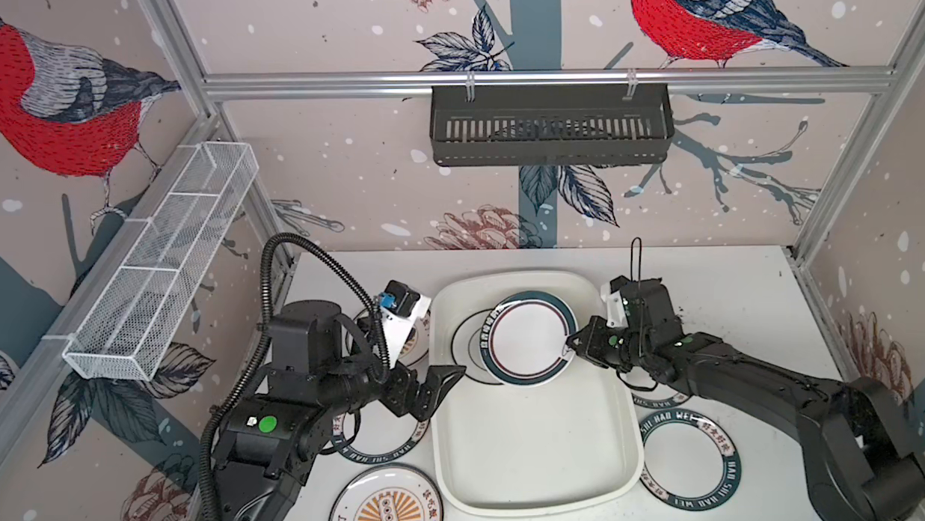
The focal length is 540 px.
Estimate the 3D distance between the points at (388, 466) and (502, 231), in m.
0.576
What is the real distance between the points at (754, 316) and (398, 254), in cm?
79.1
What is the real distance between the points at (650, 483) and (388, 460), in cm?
43.4
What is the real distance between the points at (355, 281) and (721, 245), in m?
0.941
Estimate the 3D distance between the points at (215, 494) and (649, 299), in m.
0.537
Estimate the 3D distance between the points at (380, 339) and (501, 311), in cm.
43.4
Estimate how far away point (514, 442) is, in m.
0.929
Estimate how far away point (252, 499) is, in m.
0.445
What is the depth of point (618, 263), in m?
1.230
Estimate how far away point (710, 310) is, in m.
1.131
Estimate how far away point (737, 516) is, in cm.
86.9
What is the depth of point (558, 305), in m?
0.970
